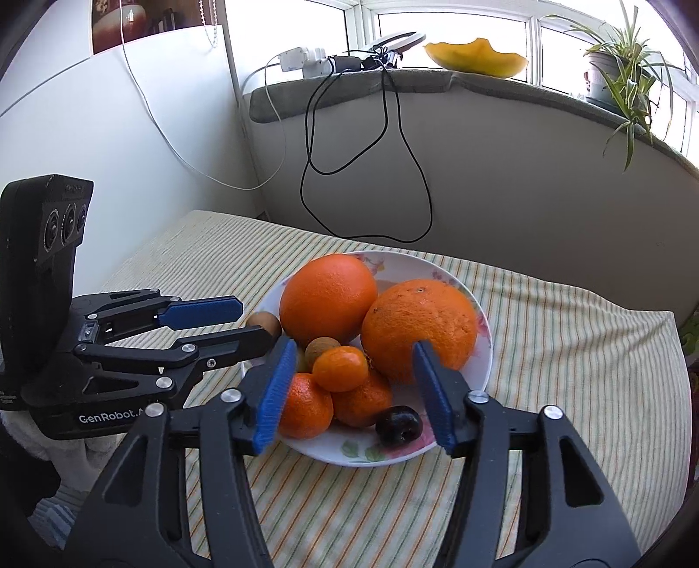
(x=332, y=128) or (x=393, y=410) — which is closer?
(x=393, y=410)

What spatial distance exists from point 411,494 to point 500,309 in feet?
0.569

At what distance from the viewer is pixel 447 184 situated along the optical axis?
421 millimetres

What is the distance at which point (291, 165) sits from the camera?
1.770ft

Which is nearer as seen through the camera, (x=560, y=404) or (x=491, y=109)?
(x=560, y=404)

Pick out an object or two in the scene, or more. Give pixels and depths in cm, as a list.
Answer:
- smooth orange (329, 298): 17.1 cm
- rougher orange (420, 330): 13.4 cm
- top mandarin (340, 368): 13.2 cm
- dark cherry-like fruit (399, 426): 12.2 cm

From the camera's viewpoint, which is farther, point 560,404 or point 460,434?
point 560,404

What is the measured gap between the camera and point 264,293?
0.881ft

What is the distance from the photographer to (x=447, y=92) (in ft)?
1.036

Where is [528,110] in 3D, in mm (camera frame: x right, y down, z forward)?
(258, -242, 272)

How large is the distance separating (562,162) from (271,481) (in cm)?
51.3

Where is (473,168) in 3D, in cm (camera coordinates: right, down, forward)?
(19.8, -17.5, 38.0)

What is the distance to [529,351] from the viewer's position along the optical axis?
181mm

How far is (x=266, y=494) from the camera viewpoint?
4.95 inches

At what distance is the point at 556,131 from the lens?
0.267m

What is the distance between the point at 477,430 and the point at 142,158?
0.567 m

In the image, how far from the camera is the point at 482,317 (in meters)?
0.178

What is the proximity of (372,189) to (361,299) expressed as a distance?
0.366 m
